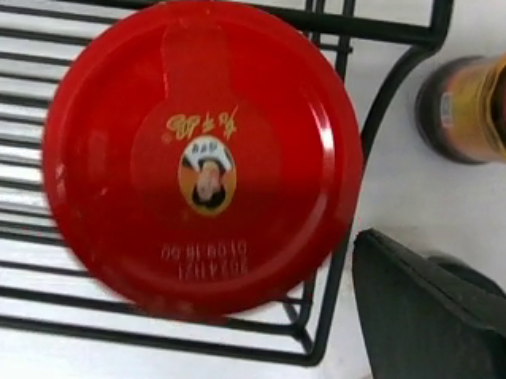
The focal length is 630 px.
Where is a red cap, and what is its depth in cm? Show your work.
Position in the image: (203, 159)
Endpoints: (101, 35), (300, 279)
Apparent size = √((300 − 101)² + (279 − 35)²) = 315 px
True size ≈ 6.4 cm
Depth = focal length × true size ÷ apparent size = 630 × 6.4 ÷ 315 = 12.8 cm
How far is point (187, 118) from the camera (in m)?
0.126
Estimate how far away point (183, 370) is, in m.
0.408
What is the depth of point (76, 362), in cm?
40.9
